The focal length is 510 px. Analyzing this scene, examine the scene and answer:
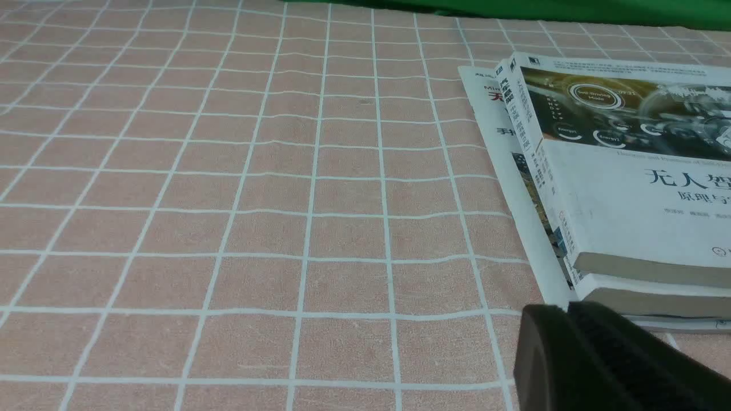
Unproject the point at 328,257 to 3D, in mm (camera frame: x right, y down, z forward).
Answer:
(-24, 28, 318)

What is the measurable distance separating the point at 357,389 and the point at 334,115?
264 mm

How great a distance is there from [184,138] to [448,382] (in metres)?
0.280

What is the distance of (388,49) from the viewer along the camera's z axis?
0.554 meters

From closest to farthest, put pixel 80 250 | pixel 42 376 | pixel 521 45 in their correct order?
pixel 42 376 < pixel 80 250 < pixel 521 45

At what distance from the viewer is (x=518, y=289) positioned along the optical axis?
0.296 meters

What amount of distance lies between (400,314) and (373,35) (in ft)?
1.285

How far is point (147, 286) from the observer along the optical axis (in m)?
0.295

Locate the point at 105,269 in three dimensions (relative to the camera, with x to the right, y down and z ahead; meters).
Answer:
(-0.154, 0.034, 0.304)

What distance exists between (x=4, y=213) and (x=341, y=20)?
40.5 centimetres

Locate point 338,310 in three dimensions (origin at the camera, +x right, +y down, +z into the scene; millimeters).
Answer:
(-16, 55, 286)

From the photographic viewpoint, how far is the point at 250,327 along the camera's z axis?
276mm

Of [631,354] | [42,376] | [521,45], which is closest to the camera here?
[631,354]

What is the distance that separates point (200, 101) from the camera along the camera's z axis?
0.451 metres

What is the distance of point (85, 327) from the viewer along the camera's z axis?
0.893 ft

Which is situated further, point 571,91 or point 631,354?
point 571,91

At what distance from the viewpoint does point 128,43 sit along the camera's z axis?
1.736 ft

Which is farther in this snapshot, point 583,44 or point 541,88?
point 583,44

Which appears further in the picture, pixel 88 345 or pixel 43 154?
pixel 43 154

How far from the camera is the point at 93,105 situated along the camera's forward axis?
0.440 meters

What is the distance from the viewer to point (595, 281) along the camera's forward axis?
0.270 metres

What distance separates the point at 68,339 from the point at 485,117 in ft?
1.119

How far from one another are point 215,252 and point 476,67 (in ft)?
1.128
